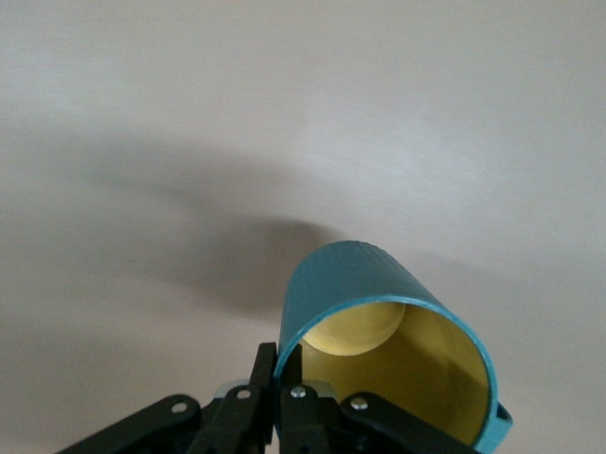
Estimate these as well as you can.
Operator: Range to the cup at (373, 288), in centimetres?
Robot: about 13.6 cm
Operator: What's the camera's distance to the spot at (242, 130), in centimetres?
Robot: about 28.6 cm
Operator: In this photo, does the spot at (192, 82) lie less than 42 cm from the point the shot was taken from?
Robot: yes
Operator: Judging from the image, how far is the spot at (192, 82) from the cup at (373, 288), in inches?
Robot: about 8.9 in
